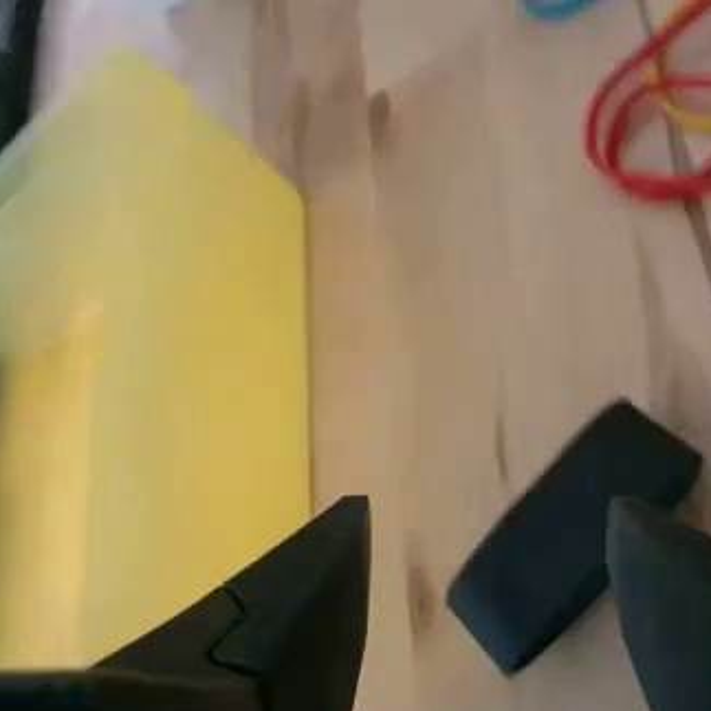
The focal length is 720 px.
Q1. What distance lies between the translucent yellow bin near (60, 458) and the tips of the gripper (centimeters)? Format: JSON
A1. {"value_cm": 25.7}

